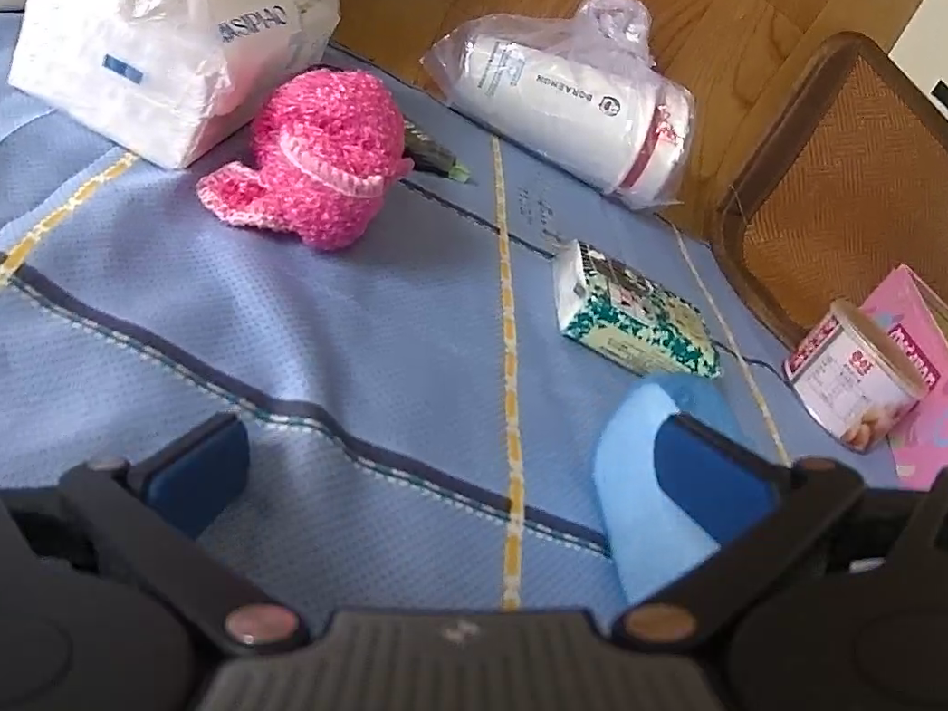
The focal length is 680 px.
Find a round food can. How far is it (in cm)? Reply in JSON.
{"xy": [848, 371], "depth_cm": 32.6}
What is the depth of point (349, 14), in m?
0.48
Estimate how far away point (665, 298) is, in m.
0.29
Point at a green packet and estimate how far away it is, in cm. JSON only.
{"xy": [612, 311], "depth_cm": 25.8}
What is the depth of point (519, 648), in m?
0.06
